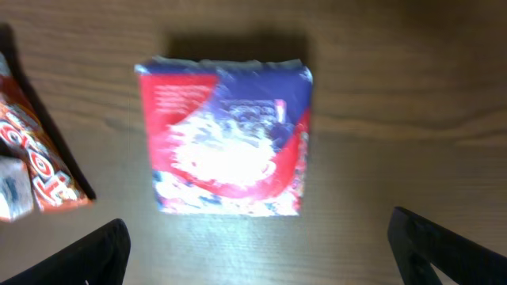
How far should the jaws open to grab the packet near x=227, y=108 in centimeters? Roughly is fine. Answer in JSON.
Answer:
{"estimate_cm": 12}
